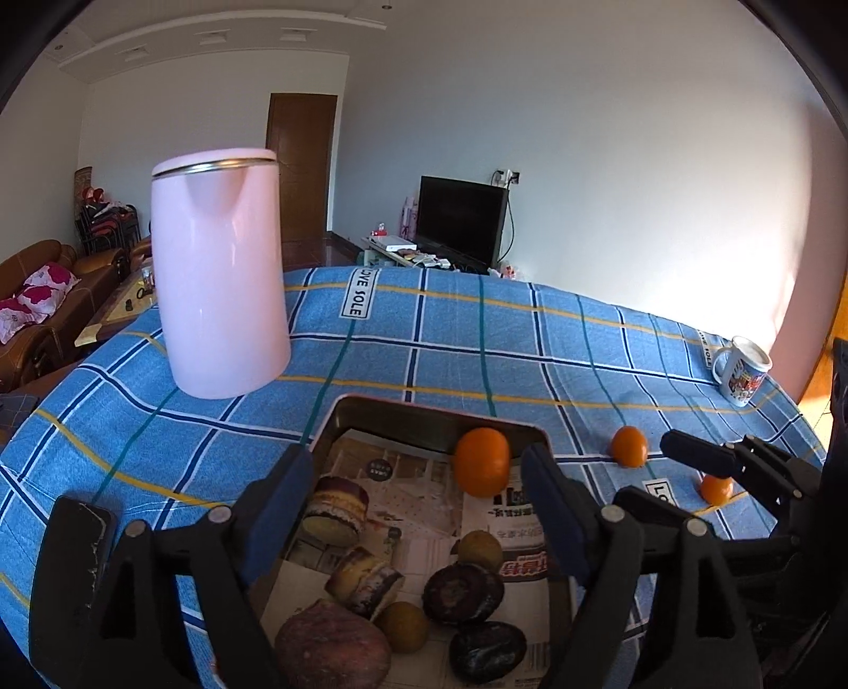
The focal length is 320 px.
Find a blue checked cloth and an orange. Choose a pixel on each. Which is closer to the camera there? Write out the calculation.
Blue checked cloth: at (575, 367), depth ≈ 37.6 cm
Orange: at (481, 455), depth ≈ 19.6 cm
Comparison: 19.6 < 37.6
Closer to the camera: orange
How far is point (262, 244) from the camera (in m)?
0.240
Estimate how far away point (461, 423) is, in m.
0.219
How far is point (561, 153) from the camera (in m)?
1.222
